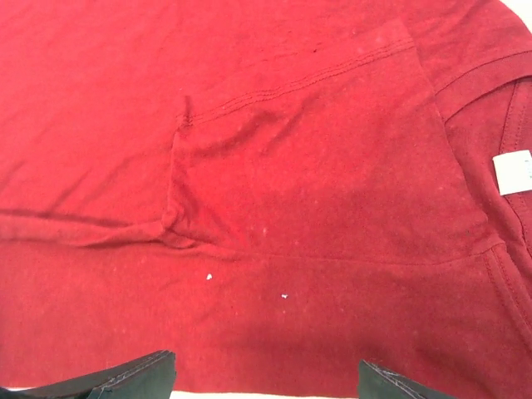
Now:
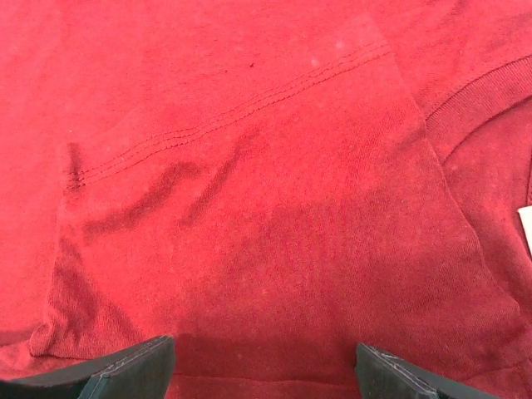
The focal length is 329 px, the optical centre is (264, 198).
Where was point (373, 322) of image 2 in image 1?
[362, 334]
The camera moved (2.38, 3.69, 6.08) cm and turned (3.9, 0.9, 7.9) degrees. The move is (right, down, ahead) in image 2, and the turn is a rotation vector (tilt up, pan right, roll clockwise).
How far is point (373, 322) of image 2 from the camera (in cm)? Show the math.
Same point in image 1: (362, 334)
Lens distortion: small
Without the rotation = (362, 334) rotated by (-3.9, -0.9, -7.9) degrees = (379, 345)
Parallax in y = 345 − 322 = 23 px
Pixels from centre = 345 − 198 = 147 px
Depth = (focal length × move down − pixels from centre × move ahead) ÷ parallax = (329 × 3.69 − 147 × 6.08) ÷ 23 = (1214.01 − 893.76) ÷ 23 = 320.25 ÷ 23 = 13.9 cm
